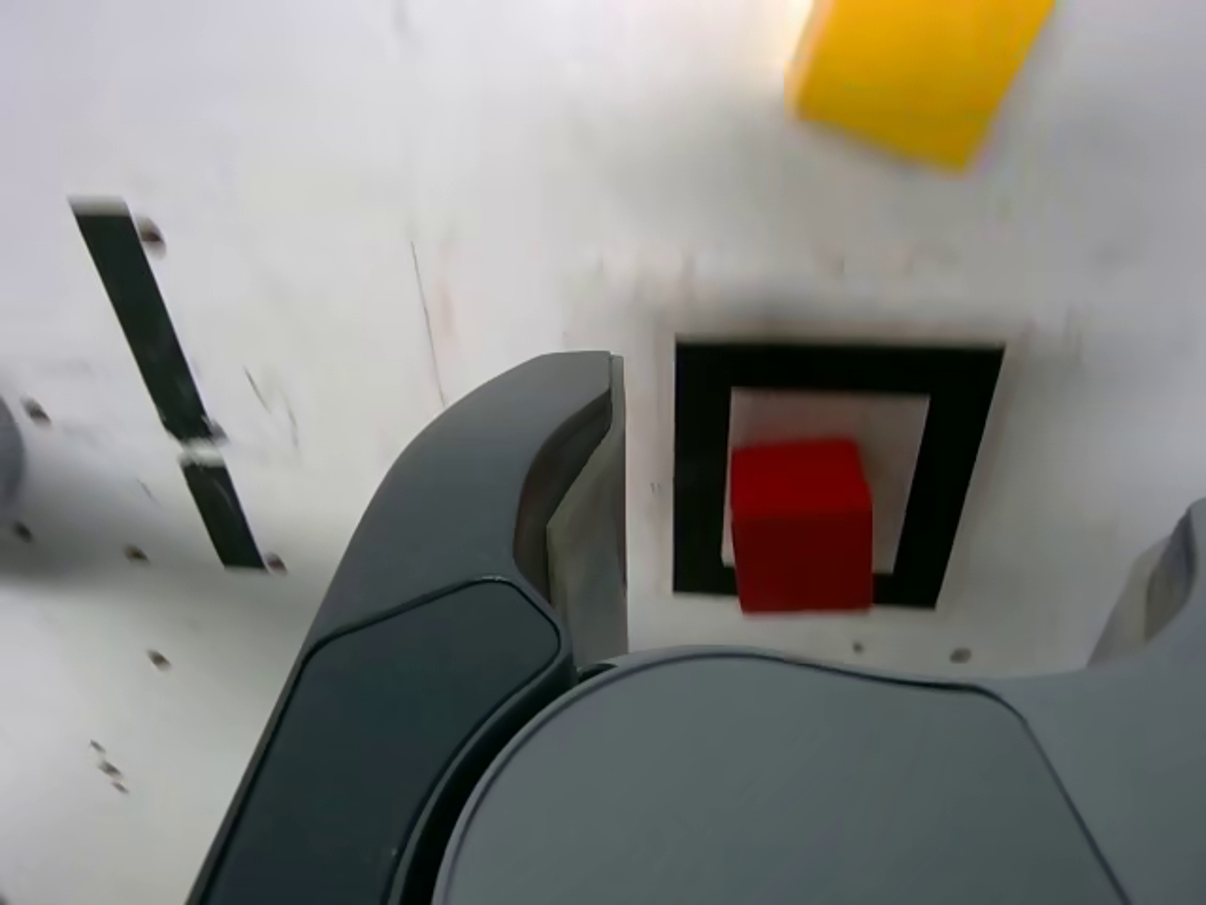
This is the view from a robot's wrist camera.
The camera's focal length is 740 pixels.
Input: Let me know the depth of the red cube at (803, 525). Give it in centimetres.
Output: Depth: 21.0 centimetres.
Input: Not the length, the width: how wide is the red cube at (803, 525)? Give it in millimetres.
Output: Somewhere near 39 millimetres.
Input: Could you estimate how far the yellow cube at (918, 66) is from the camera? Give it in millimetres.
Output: Around 149 millimetres.
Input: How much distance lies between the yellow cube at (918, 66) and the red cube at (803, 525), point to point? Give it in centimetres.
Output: Roughly 11.7 centimetres.
